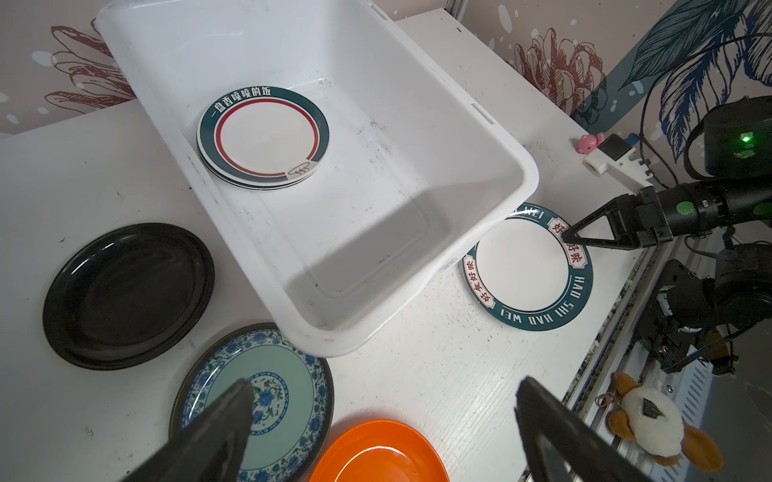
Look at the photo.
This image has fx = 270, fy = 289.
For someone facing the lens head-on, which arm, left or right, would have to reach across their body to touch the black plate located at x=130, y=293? left
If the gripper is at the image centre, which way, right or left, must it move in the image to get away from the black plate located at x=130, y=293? right
